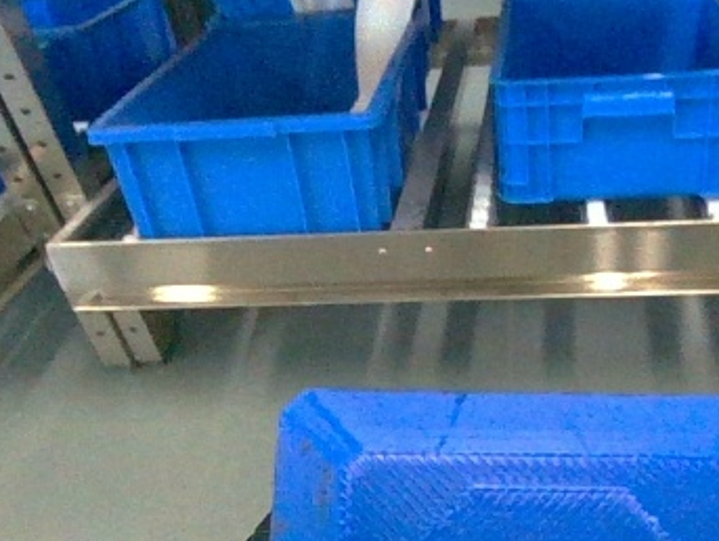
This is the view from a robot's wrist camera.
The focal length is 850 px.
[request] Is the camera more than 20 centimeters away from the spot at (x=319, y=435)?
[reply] No.
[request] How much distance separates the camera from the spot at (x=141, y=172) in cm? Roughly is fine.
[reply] Roughly 108 centimeters.
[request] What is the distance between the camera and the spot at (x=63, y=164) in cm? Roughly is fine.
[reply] Roughly 124 centimeters.
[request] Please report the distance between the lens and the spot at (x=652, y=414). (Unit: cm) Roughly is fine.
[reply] Roughly 7 centimeters.
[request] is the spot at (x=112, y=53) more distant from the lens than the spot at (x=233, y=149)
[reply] Yes.
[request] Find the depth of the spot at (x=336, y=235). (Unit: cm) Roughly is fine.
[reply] Roughly 106 centimeters.
